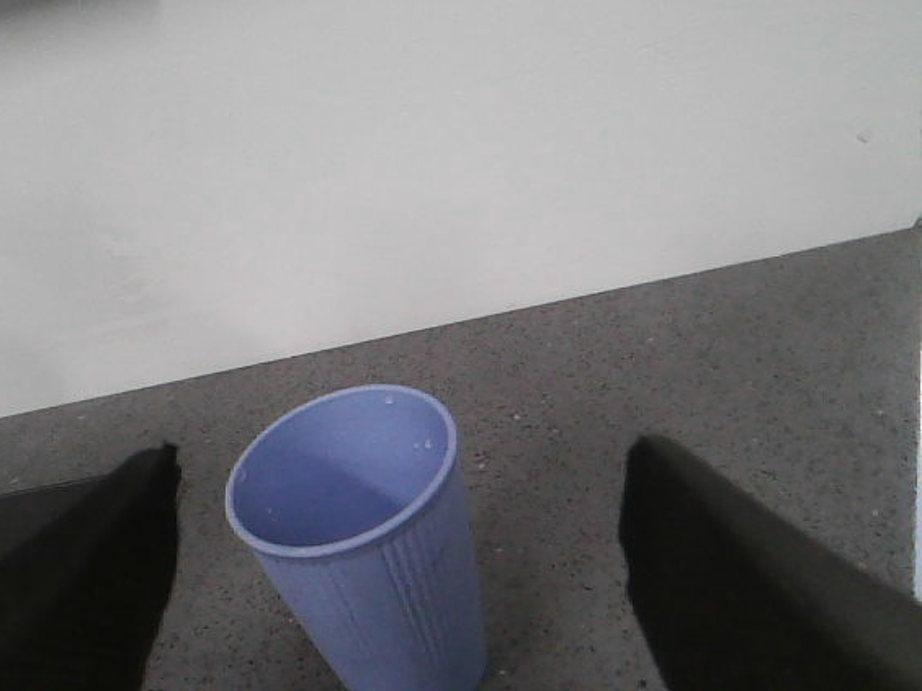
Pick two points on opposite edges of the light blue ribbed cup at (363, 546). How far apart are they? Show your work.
Actual size ≈ 7.2 cm
Edge pixels: (261, 562), (469, 530)
Size in pixels = √((469 − 261)² + (562 − 530)²) = 210 px
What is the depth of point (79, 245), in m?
0.538
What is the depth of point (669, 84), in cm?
46.8
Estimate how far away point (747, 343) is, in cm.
46.7
